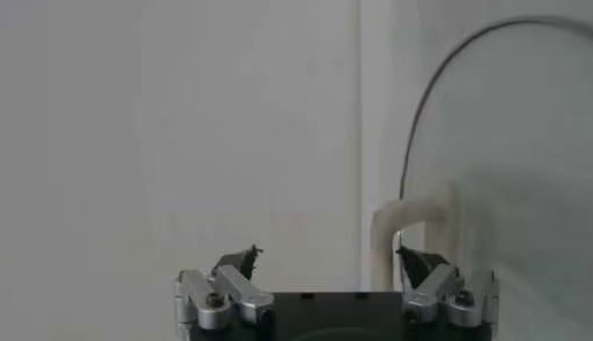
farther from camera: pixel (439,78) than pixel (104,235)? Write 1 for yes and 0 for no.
0
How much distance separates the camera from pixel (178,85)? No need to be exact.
About 0.52 metres.
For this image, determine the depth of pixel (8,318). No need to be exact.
About 0.54 metres.
